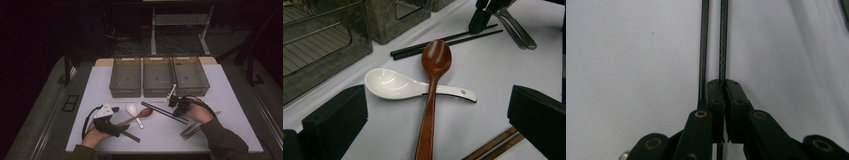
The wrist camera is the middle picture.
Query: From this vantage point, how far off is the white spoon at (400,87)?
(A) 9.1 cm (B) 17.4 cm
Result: B
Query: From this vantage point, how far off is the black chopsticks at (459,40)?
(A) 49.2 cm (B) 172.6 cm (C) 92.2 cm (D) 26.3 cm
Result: D
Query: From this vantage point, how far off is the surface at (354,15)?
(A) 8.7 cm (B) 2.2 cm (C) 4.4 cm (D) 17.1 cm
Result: D
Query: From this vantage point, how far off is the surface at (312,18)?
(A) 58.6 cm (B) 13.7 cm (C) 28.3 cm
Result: B
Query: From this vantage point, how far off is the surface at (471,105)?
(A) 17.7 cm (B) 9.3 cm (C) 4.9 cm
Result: A
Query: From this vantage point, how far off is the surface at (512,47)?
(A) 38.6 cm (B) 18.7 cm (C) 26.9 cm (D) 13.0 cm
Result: C
